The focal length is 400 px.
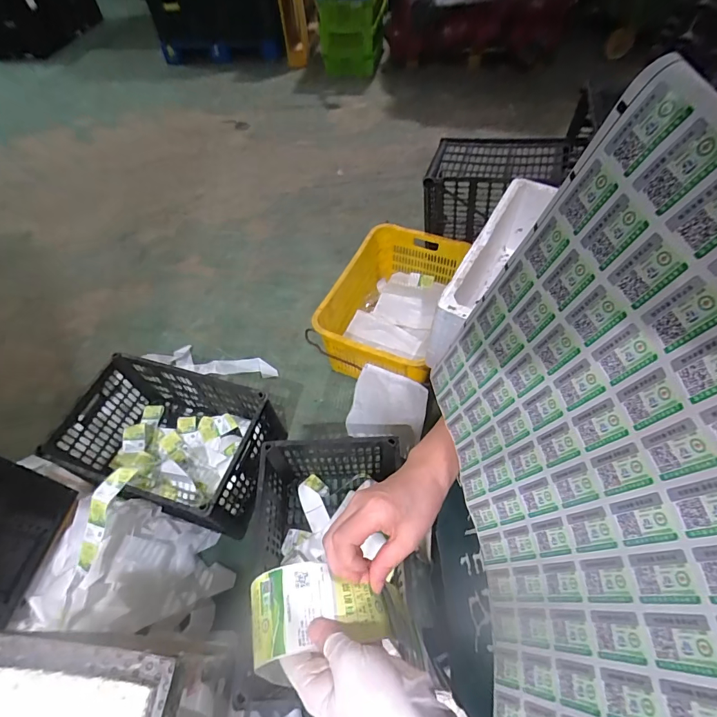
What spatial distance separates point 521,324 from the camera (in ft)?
0.699

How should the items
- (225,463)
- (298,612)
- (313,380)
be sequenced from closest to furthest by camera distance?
(298,612) → (225,463) → (313,380)

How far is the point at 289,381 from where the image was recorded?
148.4 cm

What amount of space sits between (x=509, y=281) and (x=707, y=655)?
6.56 inches

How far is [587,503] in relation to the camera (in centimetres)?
18.6

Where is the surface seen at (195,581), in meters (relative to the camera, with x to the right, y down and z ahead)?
(-0.462, 0.630, 1.131)

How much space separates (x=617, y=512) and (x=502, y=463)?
78 mm

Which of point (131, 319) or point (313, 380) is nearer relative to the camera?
point (313, 380)

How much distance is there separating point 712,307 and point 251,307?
1.731 meters

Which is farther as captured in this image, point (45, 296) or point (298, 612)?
point (45, 296)

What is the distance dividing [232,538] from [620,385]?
4.155 feet

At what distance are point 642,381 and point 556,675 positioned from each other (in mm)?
144

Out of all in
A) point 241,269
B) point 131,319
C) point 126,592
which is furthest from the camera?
point 241,269

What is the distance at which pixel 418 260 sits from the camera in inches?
64.21

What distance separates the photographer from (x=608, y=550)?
174 mm

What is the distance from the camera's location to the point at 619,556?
0.168 meters

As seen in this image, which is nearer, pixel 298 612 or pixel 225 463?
pixel 298 612

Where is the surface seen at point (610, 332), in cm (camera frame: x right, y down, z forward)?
(10.6, -1.1, 16.7)

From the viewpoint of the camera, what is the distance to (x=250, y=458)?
120.1 cm

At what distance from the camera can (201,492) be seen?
1226mm

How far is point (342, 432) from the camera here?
1336 millimetres

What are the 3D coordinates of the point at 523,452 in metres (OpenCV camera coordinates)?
(0.093, 0.054, 0.227)

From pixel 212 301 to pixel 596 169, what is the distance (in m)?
1.782
